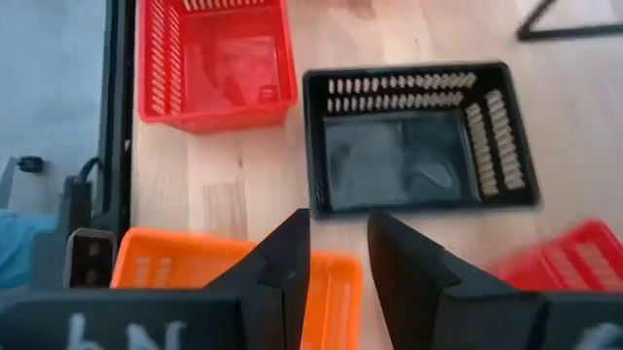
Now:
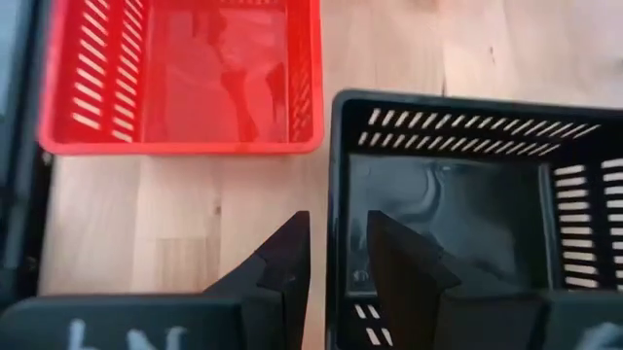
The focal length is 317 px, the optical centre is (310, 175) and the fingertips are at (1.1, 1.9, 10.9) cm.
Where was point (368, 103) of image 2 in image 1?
[325, 76]
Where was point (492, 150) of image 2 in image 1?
[418, 102]
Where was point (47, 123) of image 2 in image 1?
[139, 100]
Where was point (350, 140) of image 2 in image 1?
[321, 107]
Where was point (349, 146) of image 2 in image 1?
[321, 111]
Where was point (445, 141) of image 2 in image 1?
[384, 99]
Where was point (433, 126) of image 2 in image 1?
[371, 89]
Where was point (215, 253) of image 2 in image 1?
[242, 192]
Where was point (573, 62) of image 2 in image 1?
[476, 41]
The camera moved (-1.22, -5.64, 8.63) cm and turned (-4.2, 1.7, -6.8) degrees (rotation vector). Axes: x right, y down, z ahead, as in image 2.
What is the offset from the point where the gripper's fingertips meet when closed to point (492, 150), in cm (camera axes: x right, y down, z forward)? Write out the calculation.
In image 1: (418, 102)
Lens distortion: small
Without the rotation = (418, 102) rotated by (4.2, -1.7, 6.8) degrees = (419, 91)
Shift in x = 419 - 492 = -73 px
Pixels from centre = 419 - 310 = 109 px
Depth = (focal length * move right - pixels from centre * move ahead) / shift = (317 * (-1.22) - 109 * 8.63) / (-73) = (-386.74 - 940.67) / (-73) = -1327.41 / (-73) = 18.2 cm
Right of the camera ~ 10.6 cm
Down from the camera ~ -1.5 cm
From the fingertips = (right, down, depth) - fingertips = (10.6, -1.5, 18.2) - (1.1, 1.9, 10.9) = (9.5, -3.4, 7.3) cm
Between the fingers? no
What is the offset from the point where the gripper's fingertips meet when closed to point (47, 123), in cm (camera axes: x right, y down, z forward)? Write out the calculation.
In image 1: (139, 100)
Lens distortion: small
Without the rotation = (139, 100) rotated by (4.2, -1.7, 6.8) degrees = (135, 52)
Shift in x = 135 - 47 = 88 px
Pixels from centre = 135 - 310 = -175 px
Depth = (focal length * move right - pixels from centre * move ahead) / shift = (317 * (-1.22) - (-175) * 8.63) / 88 = (-386.74 - (-1510.25)) / 88 = 1123.51 / 88 = 12.8 cm
Right of the camera ~ -10.8 cm
Down from the camera ~ -2.1 cm
From the fingertips = (right, down, depth) - fingertips = (-10.8, -2.1, 12.8) - (1.1, 1.9, 10.9) = (-11.9, -4.0, 1.9) cm
Between the fingers? no
